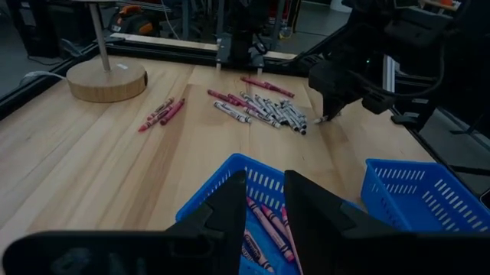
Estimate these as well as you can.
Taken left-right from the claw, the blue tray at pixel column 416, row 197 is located 23.0 cm right.
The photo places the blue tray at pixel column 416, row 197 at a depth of 35.0 cm.
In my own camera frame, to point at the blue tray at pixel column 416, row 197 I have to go down.
